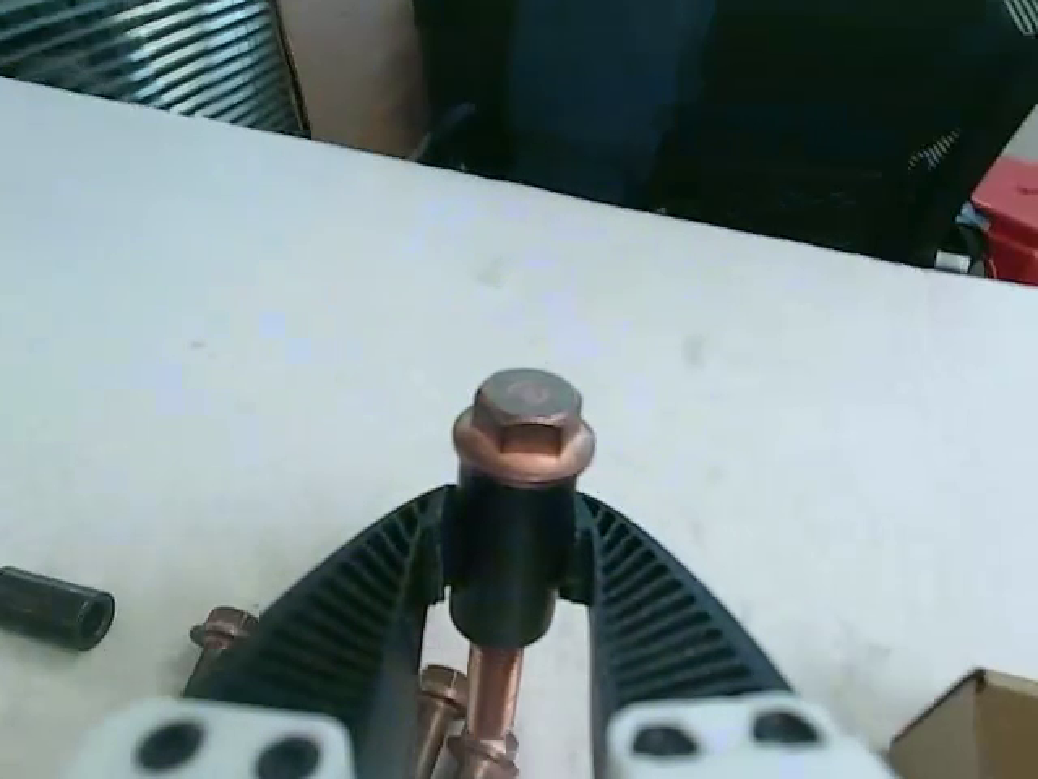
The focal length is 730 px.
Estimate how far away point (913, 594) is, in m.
0.25
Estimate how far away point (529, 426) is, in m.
0.11
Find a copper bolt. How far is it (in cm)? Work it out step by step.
Position in the image: (524, 437)
Edges: (473, 405), (593, 455)
Size in pixels = sqrt((593 - 473)^2 + (455 - 405)^2) = 130 px
True size ≈ 2.1 cm
Distance from the camera = focal length * true size / size in pixels = 730 * 2.1 / 130 = 11.8 cm
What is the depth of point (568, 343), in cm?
34.1
